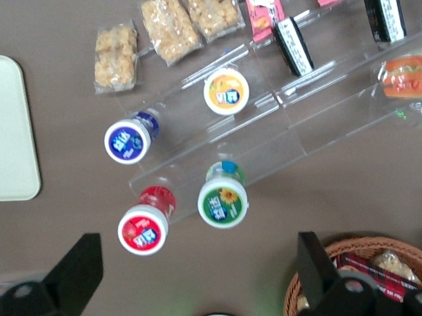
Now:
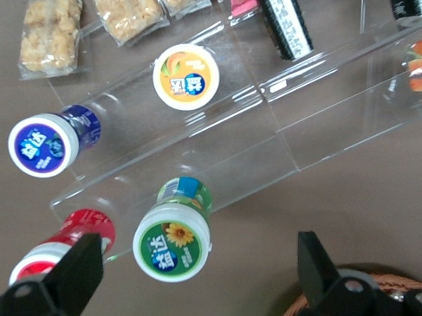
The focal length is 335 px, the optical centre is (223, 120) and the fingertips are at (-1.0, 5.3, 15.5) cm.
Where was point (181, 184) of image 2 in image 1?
[223, 166]
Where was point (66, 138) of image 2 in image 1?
[143, 136]
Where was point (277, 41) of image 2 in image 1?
[288, 62]
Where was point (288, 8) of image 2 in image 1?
[295, 40]
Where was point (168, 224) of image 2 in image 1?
[221, 189]
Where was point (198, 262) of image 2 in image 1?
[240, 214]
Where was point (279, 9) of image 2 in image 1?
[289, 42]
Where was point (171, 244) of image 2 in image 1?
[222, 202]
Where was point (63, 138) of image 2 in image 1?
[142, 136]
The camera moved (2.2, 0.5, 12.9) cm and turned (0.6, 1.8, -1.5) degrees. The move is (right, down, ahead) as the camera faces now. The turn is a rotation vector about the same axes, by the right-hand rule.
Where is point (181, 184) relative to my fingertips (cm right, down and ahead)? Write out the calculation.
Match in image 1: (223, 166)
Lens distortion: small
With the camera's turn undone = (223, 166) rotated by (-0.6, -1.8, 1.5) degrees = (211, 169)
Shift in x = 211 - 181 = 30 px
Pixels from centre = 211 - 223 = -12 px
Depth = (focal length * move right - pixels from centre * move ahead) / shift = (335 * 2.2 - (-12) * 12.9) / 30 = (737 - (-154.8)) / 30 = 891.8 / 30 = 29.7 cm
Right of the camera = (x - centre x) * depth / focal length = (181 - 223) * 29.7 / 335 = -3.7 cm
Down from the camera = (y - centre y) * depth / focal length = (184 - 120) * 29.7 / 335 = 5.7 cm
From the fingertips = (right, down, depth) - fingertips = (-3.7, 5.7, 29.7) - (-1.0, 5.3, 15.5) = (-2.7, 0.4, 14.2) cm
Between the fingers? no
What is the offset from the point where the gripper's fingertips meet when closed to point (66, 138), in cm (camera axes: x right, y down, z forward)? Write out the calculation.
Match in image 1: (143, 136)
Lens distortion: small
With the camera's turn undone = (143, 136) rotated by (-0.6, -1.8, 1.5) degrees = (131, 137)
Shift in x = 131 - 66 = 65 px
Pixels from centre = 131 - 223 = -92 px
Depth = (focal length * move right - pixels from centre * move ahead) / shift = (335 * 2.2 - (-92) * 12.9) / 65 = (737 - (-1186.8)) / 65 = 1923.8 / 65 = 29.6 cm
Right of the camera ~ -14.1 cm
Down from the camera ~ 1.6 cm
From the fingertips = (right, down, depth) - fingertips = (-14.1, 1.6, 29.6) - (-1.0, 5.3, 15.5) = (-13.1, -3.7, 14.1) cm
Between the fingers? no
